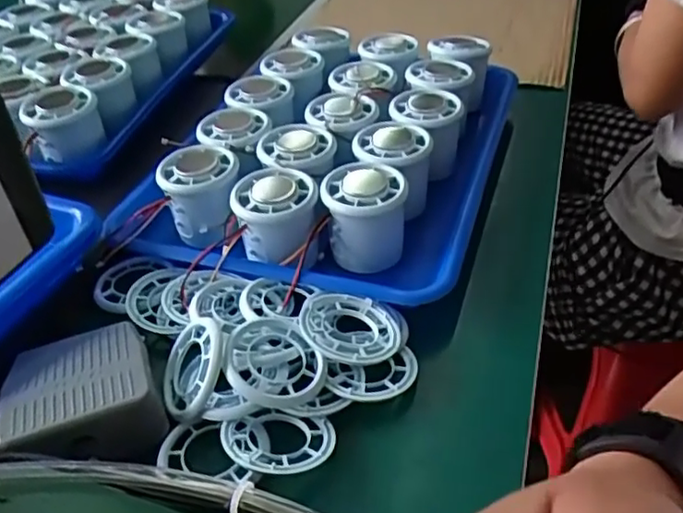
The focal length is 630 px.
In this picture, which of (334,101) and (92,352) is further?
(334,101)

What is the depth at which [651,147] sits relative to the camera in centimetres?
75.5

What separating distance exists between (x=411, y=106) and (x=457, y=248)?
127mm

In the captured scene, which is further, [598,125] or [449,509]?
[598,125]

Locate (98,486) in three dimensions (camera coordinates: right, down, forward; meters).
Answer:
(-0.103, 0.098, 0.269)

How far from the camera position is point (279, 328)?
35.7 centimetres

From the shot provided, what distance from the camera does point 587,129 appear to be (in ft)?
3.473

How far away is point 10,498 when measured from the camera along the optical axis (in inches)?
10.62

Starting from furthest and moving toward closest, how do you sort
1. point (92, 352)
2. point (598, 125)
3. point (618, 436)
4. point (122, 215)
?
1. point (598, 125)
2. point (122, 215)
3. point (92, 352)
4. point (618, 436)

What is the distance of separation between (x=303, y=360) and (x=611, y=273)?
0.529m

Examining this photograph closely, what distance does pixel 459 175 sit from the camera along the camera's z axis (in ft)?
1.747

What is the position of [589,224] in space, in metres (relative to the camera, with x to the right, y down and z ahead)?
(0.299, -0.038, 0.764)

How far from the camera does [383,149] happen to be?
1.440 feet

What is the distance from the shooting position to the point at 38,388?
1.083ft

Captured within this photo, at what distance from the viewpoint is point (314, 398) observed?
342 millimetres

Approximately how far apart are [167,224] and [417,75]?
0.237 metres

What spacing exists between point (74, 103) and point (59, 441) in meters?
0.285

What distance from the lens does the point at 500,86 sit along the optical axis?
0.614m

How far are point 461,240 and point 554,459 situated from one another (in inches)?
30.83

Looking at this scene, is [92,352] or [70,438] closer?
[70,438]

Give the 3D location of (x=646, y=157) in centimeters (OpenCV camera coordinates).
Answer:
(36.1, -11.7, 75.0)

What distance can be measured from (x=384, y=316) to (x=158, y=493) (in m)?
0.158

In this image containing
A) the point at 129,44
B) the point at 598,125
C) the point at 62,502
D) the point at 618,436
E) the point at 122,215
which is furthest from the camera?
the point at 598,125
